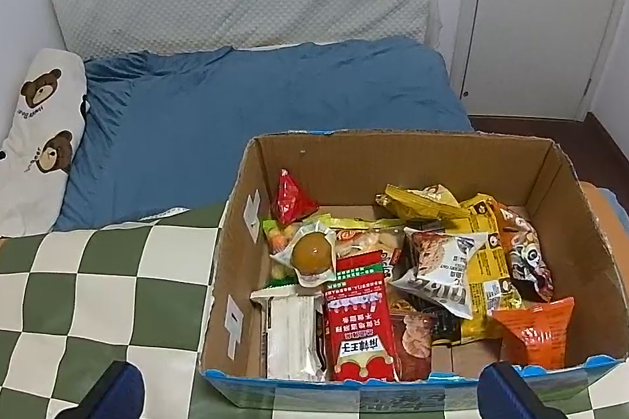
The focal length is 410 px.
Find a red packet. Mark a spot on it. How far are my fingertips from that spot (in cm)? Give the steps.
Where the fingertips would meet: pixel (304, 349), depth ≈ 13.1 cm
Red packet: pixel (360, 336), depth ≈ 34.2 cm
Forward = object depth - fingertip depth = 34.2 - 13.1 = 21.1 cm
Right of the fingertips ≈ 4.7 cm
Down from the fingertips ≈ 4.5 cm
Straight-line distance = √(forward² + right² + down²) = √(21.1² + 4.7² + 4.5²) = 22.1 cm
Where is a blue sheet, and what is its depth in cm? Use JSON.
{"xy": [266, 112], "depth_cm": 115.9}
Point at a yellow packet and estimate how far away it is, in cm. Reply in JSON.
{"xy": [485, 269], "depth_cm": 35.8}
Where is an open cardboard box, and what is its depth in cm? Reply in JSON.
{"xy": [233, 285], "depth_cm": 34.9}
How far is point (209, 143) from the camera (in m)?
1.093
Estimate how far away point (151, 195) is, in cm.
99.0
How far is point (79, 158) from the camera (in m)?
1.087
